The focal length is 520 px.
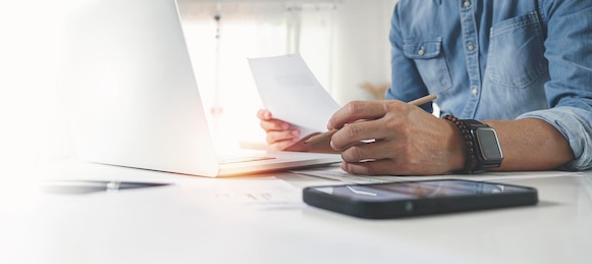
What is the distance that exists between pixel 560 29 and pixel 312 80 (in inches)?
17.1

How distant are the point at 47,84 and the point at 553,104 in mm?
1501

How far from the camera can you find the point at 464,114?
3.75 feet

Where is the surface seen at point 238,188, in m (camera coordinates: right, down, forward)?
(-0.06, 0.05, 0.50)

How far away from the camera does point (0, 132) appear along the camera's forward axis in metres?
1.66

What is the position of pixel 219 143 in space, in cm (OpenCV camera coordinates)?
(-64, 9, 431)

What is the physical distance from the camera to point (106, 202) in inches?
16.2

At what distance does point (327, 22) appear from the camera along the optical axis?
178 inches

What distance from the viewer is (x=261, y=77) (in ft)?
3.12

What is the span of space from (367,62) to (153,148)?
4036 millimetres

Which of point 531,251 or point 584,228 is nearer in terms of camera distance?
point 531,251

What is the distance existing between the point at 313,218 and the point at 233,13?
4.34 metres

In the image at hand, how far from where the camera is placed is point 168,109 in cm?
59

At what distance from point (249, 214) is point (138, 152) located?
0.40m

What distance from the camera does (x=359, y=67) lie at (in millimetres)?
4557

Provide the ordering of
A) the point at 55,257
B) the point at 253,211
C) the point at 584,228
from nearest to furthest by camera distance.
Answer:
the point at 55,257 < the point at 584,228 < the point at 253,211

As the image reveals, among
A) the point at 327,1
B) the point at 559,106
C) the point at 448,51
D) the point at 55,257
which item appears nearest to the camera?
the point at 55,257

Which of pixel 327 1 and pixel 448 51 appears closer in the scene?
pixel 448 51

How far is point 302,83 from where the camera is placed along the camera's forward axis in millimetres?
875

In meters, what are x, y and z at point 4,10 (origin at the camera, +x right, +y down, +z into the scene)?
(-0.99, -0.41, 1.77)

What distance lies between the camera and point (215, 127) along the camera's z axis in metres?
4.44

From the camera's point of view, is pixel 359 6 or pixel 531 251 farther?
pixel 359 6

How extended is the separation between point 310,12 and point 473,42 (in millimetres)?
3550
